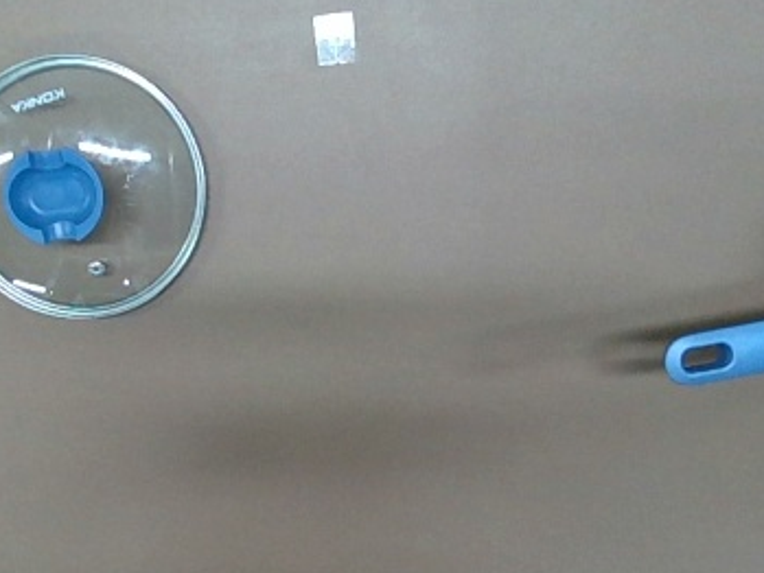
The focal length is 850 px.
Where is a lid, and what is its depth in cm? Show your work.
Pixel: (77, 184)
Opposite edges: (74, 57), (74, 316)
Apparent size = 316 - 57 = 259 px
Real size ≈ 16.7 cm
Depth = focal length · real size / apparent size = 850 · 16.7 / 259 = 54.8 cm
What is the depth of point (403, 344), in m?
0.568
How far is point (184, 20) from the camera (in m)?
0.530
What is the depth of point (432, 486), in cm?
58.8
